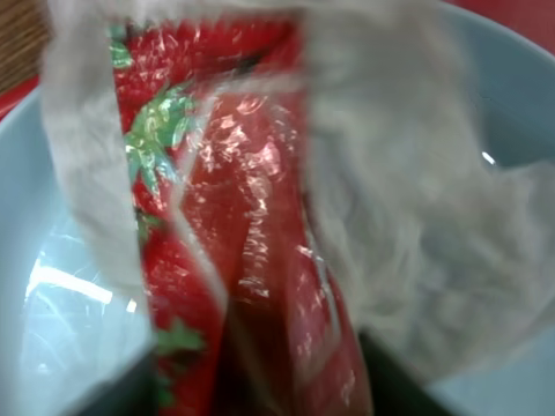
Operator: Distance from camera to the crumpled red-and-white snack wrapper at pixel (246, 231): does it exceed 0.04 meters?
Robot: yes
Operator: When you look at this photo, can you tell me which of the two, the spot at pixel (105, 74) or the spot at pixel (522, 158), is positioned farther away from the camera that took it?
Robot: I'd go with the spot at pixel (522, 158).
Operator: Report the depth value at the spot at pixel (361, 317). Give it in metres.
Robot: 0.090 meters from the camera.
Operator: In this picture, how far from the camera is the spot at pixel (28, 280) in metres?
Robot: I'd say 0.090 meters.
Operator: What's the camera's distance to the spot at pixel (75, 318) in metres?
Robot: Looks like 0.092 meters.
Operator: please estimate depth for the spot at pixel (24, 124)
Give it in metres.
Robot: 0.080 meters, roughly.
